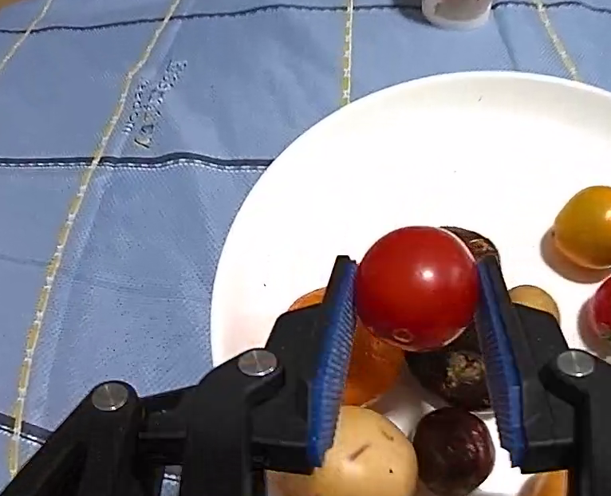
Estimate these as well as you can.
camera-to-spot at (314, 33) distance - 33 cm
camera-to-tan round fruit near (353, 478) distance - 13 cm
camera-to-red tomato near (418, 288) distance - 11 cm
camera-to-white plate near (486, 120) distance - 24 cm
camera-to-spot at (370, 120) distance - 23 cm
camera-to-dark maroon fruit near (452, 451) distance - 15 cm
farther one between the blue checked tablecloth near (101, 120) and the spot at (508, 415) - the blue checked tablecloth near (101, 120)
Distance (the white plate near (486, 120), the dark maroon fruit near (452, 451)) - 17 cm
